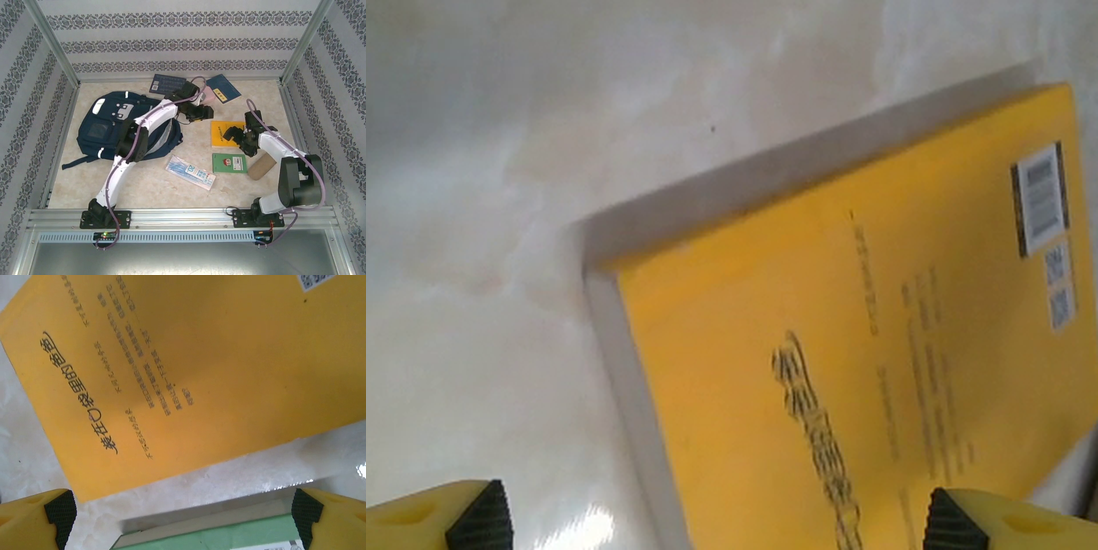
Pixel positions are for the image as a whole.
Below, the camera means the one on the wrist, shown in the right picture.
The camera's distance to the yellow book at pixel <867, 370> comes out to 192mm.
The estimated depth of point <894, 404> from the camera is 201mm.
The vector from the yellow book at pixel <867, 370> to point <468, 410> has a length of 106mm.
